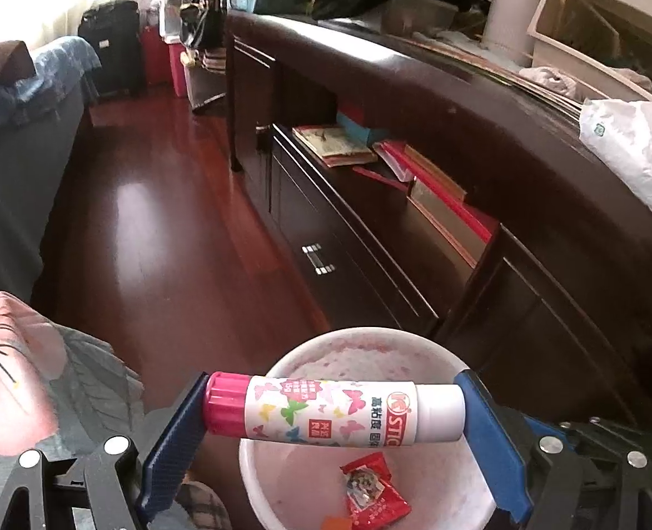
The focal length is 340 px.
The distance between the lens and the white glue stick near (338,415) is 9 cm.
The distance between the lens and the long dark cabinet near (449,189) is 43 cm.
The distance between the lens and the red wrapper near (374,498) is 37 cm.
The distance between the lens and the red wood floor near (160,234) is 103 cm.
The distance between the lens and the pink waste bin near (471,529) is 18 cm.
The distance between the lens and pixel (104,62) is 166 cm.
